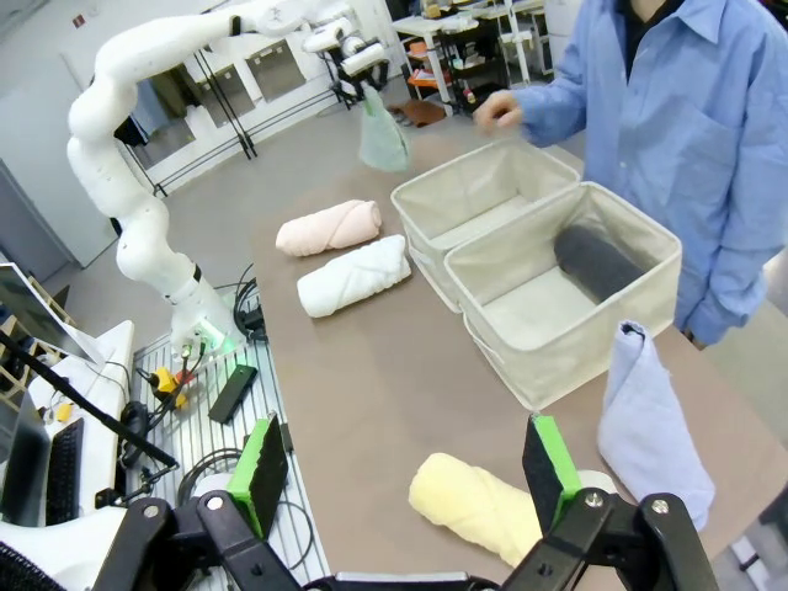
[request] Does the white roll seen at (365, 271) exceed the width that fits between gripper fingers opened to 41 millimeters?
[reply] Yep.
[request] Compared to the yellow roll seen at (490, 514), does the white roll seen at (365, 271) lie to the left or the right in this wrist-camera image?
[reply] Left.
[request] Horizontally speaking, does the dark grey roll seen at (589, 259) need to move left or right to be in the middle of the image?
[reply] Left.
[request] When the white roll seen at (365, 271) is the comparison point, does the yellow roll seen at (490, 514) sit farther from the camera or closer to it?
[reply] Closer.
